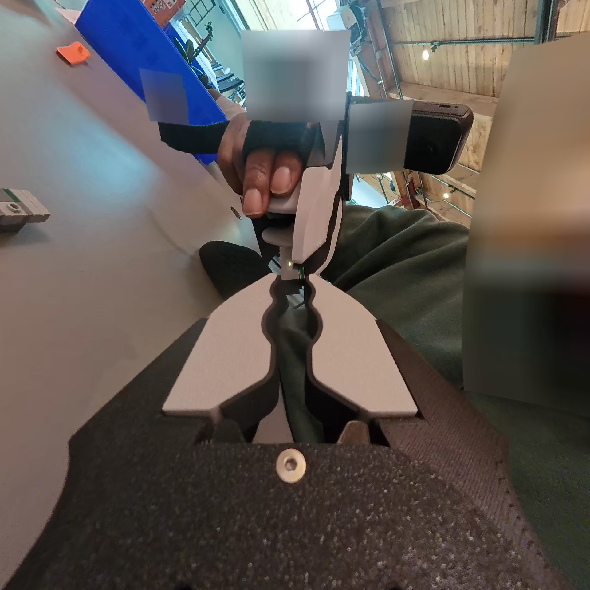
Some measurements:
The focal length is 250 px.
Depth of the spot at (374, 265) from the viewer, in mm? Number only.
379
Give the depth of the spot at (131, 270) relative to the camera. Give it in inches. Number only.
7.5
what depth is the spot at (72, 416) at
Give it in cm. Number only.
11.2
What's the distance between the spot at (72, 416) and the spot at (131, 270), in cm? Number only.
11.1
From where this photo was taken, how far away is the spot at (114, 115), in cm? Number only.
31.7
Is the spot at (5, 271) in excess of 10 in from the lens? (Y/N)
N
